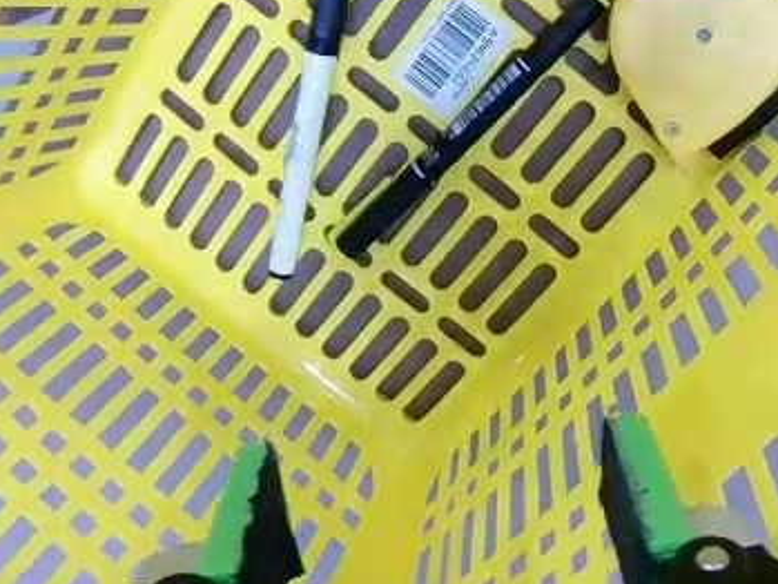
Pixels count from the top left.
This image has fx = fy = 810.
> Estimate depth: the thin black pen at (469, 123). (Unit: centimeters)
About 26.9 cm.
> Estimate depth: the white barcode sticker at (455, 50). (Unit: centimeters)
About 27.2 cm.
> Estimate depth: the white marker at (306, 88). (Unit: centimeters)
About 27.9 cm.
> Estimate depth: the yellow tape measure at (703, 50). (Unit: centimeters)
About 22.9 cm.
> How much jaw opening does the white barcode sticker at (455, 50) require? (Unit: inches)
It measures about 1.0 in.
